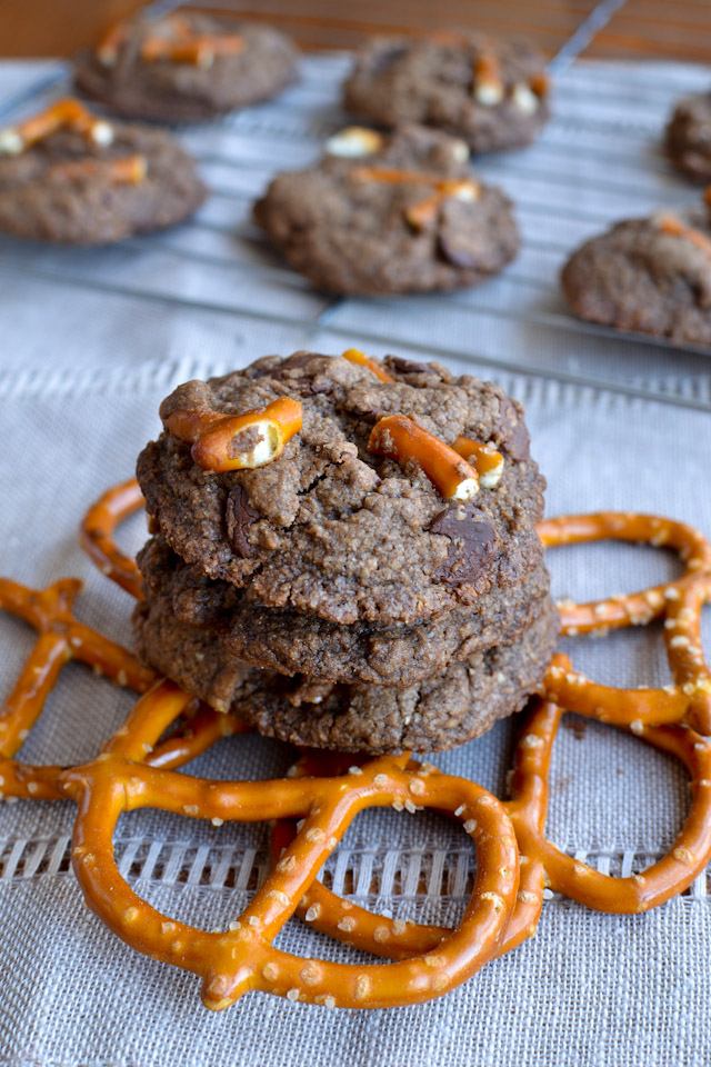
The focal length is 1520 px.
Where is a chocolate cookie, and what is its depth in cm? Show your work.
Location: (351, 706)
Edge pixels: (141, 656), (524, 699)
Apparent size = √((524 − 141)² + (699 − 656)²) = 385 px
Physical size ≈ 6.0 cm
Depth = focal length × physical size ÷ apparent size = 1520 × 6.0 ÷ 385 = 23.7 cm
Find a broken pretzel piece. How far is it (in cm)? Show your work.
Location: (237, 435)
Edge pixels: (169, 432), (300, 428)
Apparent size = √((300 − 169)² + (432 − 428)²) = 131 px
Physical size ≈ 1.9 cm
Depth = focal length × physical size ÷ apparent size = 1520 × 1.9 ÷ 131 = 22.0 cm
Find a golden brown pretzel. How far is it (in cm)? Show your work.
Location: (289, 875)
Edge pixels: (79, 818), (506, 921)
Apparent size = √((506 − 79)² + (921 − 818)²) = 439 px
Physical size ≈ 6.4 cm
Depth = focal length × physical size ÷ apparent size = 1520 × 6.4 ÷ 439 = 22.2 cm
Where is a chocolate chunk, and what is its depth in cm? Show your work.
Location: (464, 542)
Edge pixels: (460, 585), (468, 504)
Apparent size = √((468 − 460)² + (585 − 504)²) = 81 px
Physical size ≈ 1.2 cm
Depth = focal length × physical size ÷ apparent size = 1520 × 1.2 ÷ 81 = 22.5 cm
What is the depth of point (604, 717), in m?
0.254
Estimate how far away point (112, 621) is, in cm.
28.7
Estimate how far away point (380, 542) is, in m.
0.221
